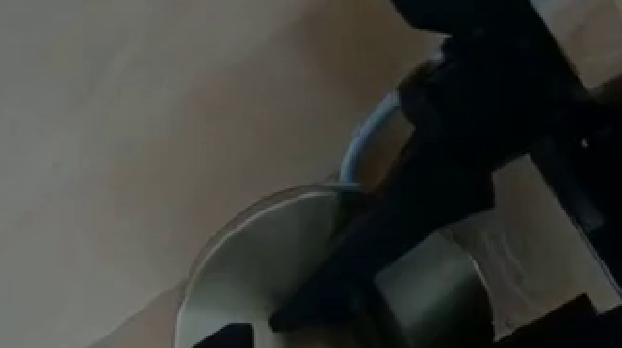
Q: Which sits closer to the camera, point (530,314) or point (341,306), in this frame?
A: point (341,306)
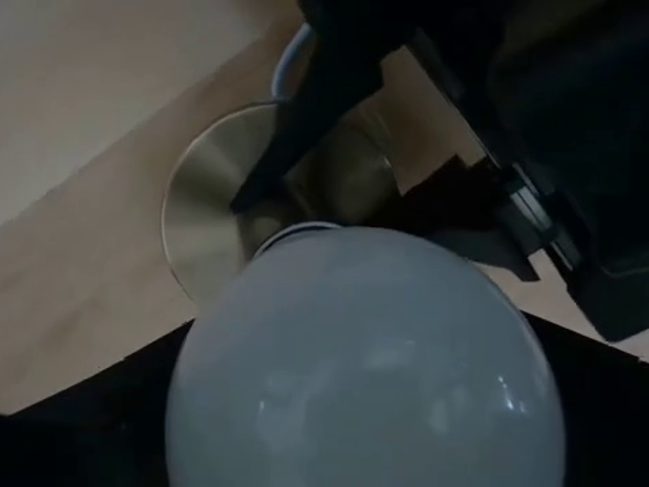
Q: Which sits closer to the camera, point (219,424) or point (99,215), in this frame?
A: point (219,424)
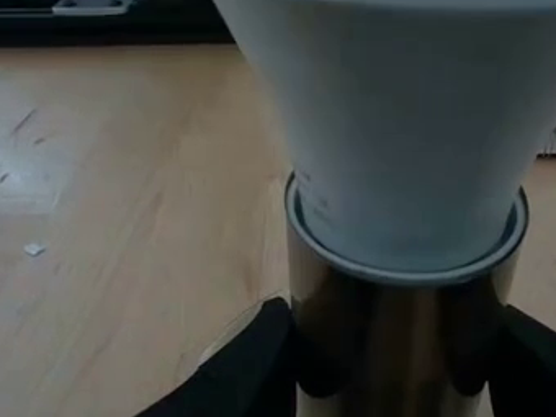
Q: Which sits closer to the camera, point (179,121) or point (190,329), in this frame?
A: point (190,329)
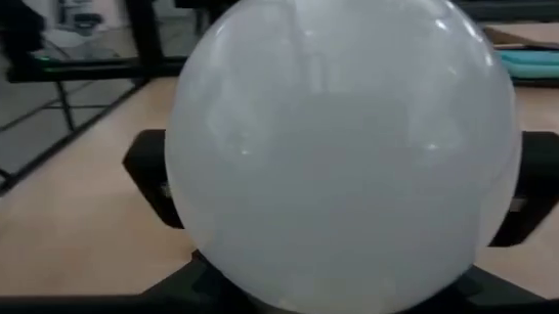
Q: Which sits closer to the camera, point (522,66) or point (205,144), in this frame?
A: point (205,144)
